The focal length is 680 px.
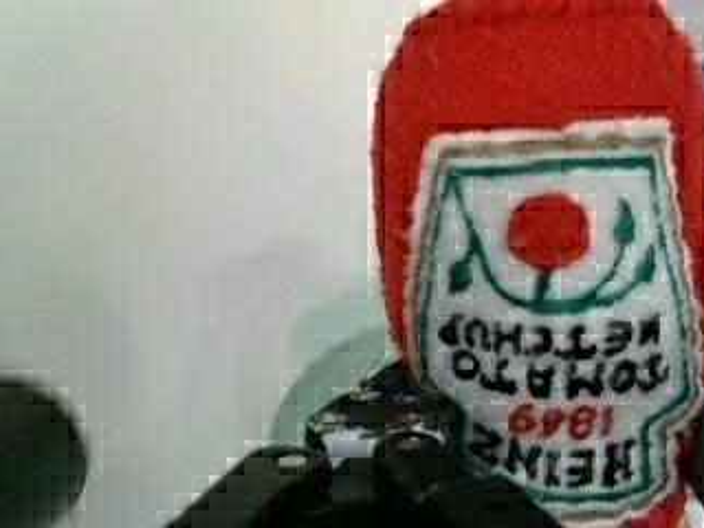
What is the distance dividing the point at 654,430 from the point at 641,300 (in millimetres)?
25

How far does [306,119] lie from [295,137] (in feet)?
0.05

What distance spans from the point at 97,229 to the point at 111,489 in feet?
0.56

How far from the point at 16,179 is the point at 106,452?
0.628 feet

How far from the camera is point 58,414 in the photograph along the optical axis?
46.0cm

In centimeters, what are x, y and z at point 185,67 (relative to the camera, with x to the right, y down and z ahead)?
(-11.1, -13.3, 46.6)

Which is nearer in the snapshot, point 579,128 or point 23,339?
point 579,128

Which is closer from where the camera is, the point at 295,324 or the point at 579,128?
the point at 579,128

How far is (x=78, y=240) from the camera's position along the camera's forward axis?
0.47 meters

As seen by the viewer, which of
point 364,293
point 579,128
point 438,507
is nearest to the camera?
point 438,507

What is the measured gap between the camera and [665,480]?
0.403 feet

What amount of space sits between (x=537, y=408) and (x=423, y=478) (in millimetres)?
33

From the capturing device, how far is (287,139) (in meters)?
0.46

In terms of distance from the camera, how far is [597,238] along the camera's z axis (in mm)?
118

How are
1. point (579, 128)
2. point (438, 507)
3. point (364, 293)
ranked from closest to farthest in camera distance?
point (438, 507)
point (579, 128)
point (364, 293)

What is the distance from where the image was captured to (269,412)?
17.64 inches

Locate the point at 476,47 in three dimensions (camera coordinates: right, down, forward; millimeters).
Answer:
(22, -38, 119)

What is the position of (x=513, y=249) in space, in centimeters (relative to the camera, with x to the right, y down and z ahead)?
(2.9, -0.3, 11.9)

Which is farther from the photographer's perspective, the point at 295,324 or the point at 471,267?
the point at 295,324

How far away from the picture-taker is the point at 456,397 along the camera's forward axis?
12.4cm

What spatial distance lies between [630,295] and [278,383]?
1.155ft

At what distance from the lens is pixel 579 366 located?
0.12 meters

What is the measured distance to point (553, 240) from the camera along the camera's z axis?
0.12 metres
